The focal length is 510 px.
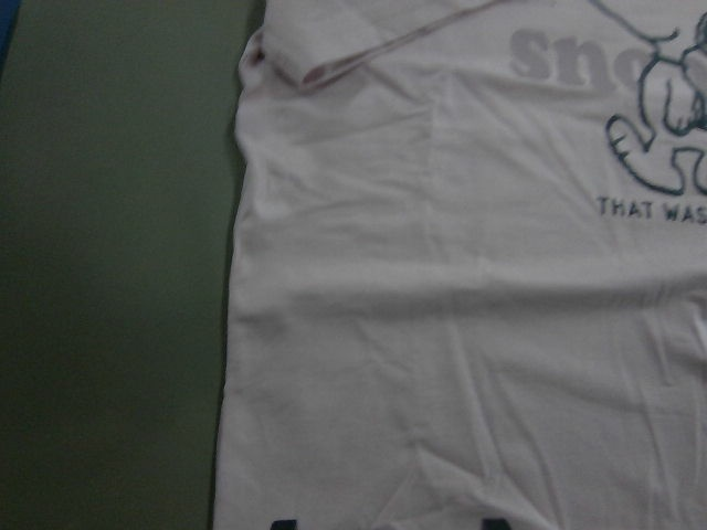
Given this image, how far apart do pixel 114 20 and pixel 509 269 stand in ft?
0.787

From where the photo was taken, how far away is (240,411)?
0.237 m

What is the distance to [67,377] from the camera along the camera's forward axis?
8.94 inches

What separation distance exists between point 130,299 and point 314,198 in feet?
0.326

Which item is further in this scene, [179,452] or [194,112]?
[194,112]

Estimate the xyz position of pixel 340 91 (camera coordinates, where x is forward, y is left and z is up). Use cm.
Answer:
(27.1, 0.7, 9.4)

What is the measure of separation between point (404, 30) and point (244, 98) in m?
0.098

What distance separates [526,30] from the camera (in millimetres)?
298

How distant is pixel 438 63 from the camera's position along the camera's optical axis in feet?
0.934

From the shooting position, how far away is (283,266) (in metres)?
0.251

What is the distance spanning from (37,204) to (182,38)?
109 mm

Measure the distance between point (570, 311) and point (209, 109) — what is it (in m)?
0.217

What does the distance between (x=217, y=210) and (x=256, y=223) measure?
0.067 ft

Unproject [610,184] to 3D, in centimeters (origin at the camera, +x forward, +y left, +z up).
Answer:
(29.6, -14.7, 4.8)

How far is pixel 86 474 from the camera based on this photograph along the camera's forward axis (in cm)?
22.2

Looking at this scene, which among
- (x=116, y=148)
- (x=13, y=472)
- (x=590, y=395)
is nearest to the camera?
(x=13, y=472)

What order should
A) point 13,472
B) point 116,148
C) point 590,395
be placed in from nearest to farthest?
point 13,472, point 116,148, point 590,395

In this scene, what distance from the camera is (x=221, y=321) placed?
24.4cm

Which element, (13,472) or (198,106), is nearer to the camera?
(13,472)

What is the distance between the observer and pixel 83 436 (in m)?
0.224

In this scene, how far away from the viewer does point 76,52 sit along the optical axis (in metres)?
0.252

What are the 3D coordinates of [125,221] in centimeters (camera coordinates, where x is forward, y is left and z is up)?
(24.3, 10.8, 2.2)

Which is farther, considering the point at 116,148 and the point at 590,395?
the point at 590,395
